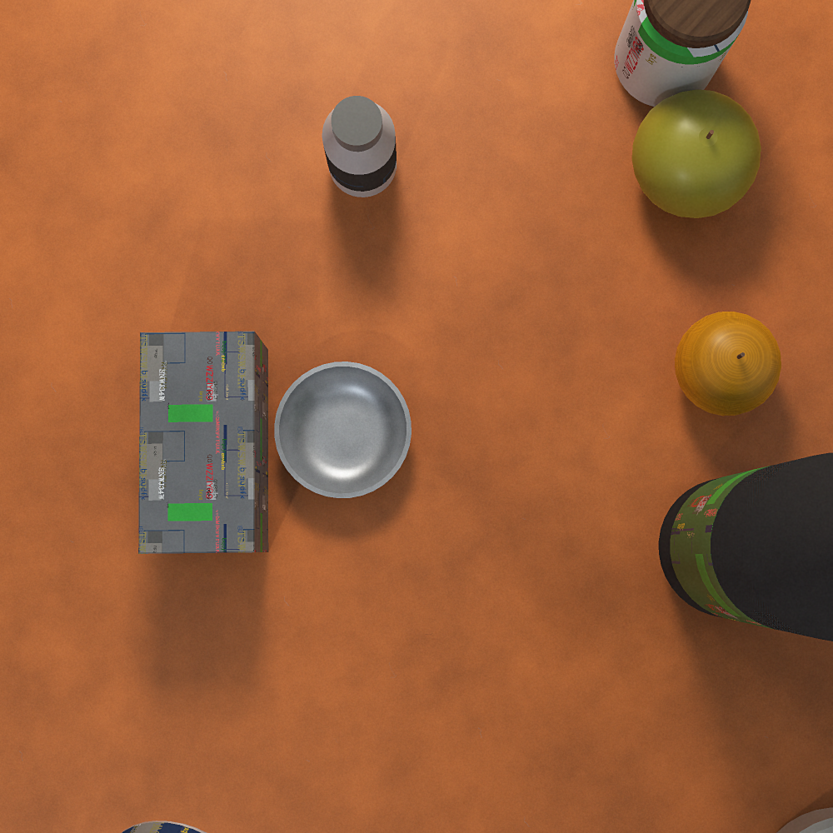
Input: Give an estimate of the distance between the bottle at pixel 360,147 and the box at pixel 203,442.
Output: Roughly 19.6 cm in a straight line.
Input: How far from the point at 191,701 is the bowl at pixel 342,430?
Output: Roughly 19.5 cm.
Input: how far is the point at 321,377 from the point at 690,339 in real life
Output: Somewhere around 23.0 cm.
Input: Looking at this photo, what's the depth of the bottle at pixel 360,147?
Output: Somewhere near 80.9 cm.
Input: how far between the point at 793,642 and the point at 720,109
Output: I get 33.4 cm.
Input: Report the depth value at the bowl at pixel 342,430.
Output: That's 87.6 cm.
Input: i need the depth for the point at 301,412
Output: Close to 87.5 cm.
Input: Please report the distance between the lens and the box at pixel 203,442.
Output: About 80.3 cm.
